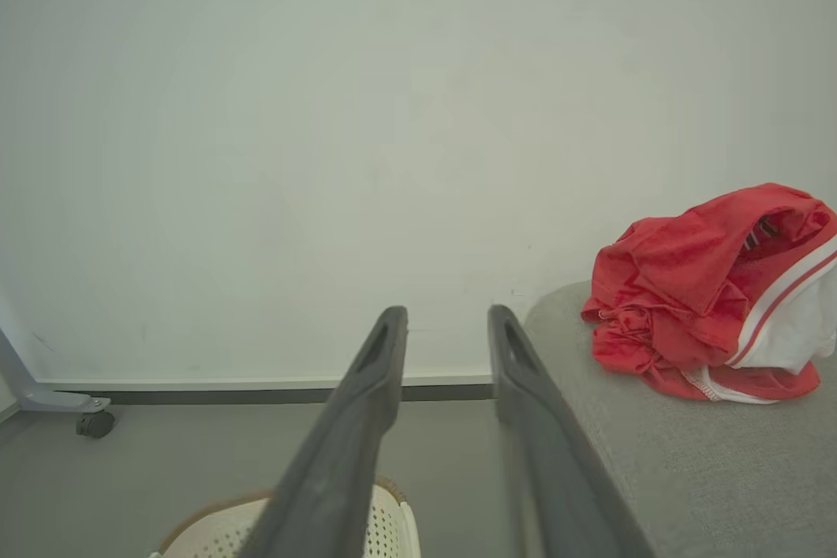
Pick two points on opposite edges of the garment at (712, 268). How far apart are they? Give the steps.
True span ≈ 16.0 cm
Edges: (705, 398), (717, 197)
Apparent span = sqrt((717 - 705)^2 + (398 - 197)^2) = 201 px
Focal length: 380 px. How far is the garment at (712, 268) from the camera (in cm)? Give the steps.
Distance from the camera = focal length * true span / apparent span = 380 * 16.0 / 201 = 30.2 cm
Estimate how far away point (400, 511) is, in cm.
47.1
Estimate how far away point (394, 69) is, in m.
0.567
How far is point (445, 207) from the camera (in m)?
0.653
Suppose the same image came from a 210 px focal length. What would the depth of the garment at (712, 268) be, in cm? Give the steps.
Distance from the camera = focal length * true span / apparent span = 210 * 16.0 / 201 = 16.7 cm
